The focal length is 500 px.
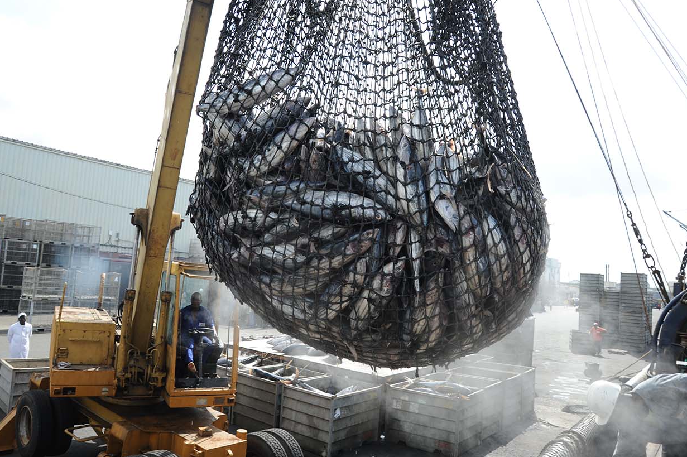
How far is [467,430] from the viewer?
26.3 feet

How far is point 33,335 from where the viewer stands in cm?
1598

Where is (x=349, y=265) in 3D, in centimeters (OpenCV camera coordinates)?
(2, 15, 210)

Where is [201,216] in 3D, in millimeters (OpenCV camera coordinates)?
(-747, -62, 2589)

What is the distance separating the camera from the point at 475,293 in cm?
220

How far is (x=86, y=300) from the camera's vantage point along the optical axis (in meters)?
18.0

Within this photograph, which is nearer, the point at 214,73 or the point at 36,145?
the point at 214,73

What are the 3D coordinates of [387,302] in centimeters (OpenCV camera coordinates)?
(18, 31, 213)

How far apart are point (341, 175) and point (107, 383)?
501 centimetres

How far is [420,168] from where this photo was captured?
7.28ft

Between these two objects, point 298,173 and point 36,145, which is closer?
point 298,173

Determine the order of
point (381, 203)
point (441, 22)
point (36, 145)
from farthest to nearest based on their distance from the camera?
1. point (36, 145)
2. point (441, 22)
3. point (381, 203)

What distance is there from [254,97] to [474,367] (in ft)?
31.0

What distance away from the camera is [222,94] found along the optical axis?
97.2 inches

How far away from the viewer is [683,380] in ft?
11.1

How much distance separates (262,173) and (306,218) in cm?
31

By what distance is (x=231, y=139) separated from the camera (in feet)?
7.86

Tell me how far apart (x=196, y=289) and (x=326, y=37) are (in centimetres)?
451

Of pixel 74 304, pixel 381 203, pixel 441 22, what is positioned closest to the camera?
pixel 381 203

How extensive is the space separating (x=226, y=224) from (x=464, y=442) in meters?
7.02

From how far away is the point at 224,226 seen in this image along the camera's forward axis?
2333 mm

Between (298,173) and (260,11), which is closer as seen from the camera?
(298,173)

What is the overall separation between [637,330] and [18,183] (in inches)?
1195
